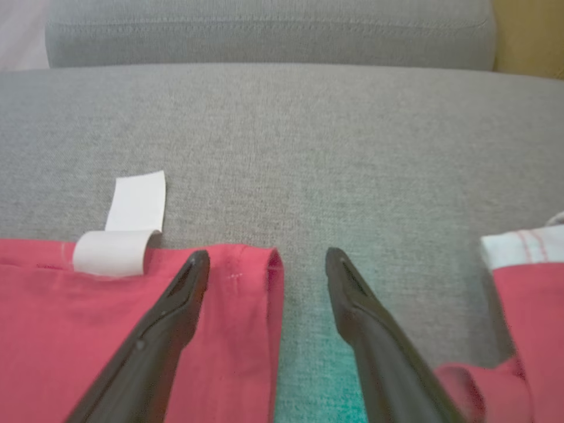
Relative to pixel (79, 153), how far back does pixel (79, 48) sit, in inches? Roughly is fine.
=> 7 inches
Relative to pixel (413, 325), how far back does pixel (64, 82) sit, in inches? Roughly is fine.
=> 4 inches
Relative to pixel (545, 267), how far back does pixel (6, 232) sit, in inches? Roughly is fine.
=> 1 inch
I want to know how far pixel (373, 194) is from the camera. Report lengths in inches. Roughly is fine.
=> 6 inches
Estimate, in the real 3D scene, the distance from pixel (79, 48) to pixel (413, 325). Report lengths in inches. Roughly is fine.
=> 17 inches
